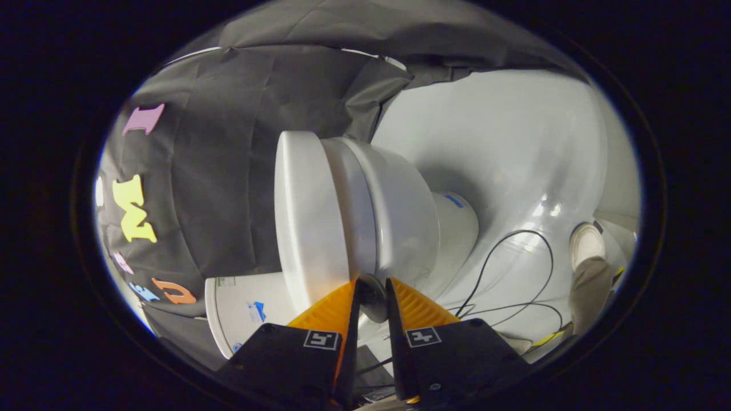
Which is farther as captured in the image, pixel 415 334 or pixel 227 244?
pixel 227 244

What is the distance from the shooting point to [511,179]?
384 mm

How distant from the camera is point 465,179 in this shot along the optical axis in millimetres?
504

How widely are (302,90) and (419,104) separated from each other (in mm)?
524

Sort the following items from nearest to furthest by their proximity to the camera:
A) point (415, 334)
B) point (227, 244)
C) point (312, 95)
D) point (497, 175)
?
1. point (415, 334)
2. point (497, 175)
3. point (312, 95)
4. point (227, 244)

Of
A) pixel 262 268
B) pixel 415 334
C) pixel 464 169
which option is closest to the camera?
pixel 415 334

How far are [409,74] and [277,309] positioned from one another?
1199mm

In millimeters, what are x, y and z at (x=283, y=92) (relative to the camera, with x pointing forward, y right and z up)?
(570, -379, 580)

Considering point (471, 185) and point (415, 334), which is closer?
point (415, 334)

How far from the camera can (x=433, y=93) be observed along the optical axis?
589 mm

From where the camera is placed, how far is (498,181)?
417 millimetres

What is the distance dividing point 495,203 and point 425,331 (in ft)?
1.601

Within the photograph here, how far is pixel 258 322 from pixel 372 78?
1175 mm

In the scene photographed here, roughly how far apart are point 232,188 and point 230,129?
0.328 metres

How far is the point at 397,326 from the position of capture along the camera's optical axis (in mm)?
76

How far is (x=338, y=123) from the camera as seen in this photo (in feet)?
2.783

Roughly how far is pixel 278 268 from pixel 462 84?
5.054 feet

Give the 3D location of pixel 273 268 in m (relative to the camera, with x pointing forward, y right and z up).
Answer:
(1.070, -0.664, -0.474)

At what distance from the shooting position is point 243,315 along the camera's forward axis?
316 millimetres

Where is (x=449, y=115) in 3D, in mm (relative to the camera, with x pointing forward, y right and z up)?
(541, 288, 390)

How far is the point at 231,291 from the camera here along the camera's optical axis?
1.218ft

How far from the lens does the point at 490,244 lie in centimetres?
42.6

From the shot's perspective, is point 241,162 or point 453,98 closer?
point 453,98
